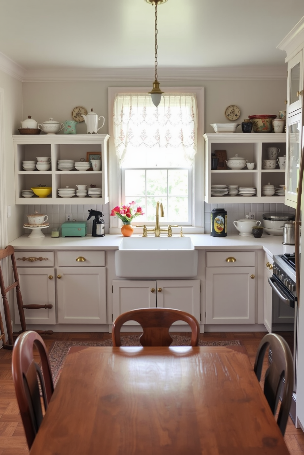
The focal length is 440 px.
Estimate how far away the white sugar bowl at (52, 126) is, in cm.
423.0
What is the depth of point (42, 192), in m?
4.289
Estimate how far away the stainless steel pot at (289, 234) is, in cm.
375.8
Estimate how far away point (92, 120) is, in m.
4.184
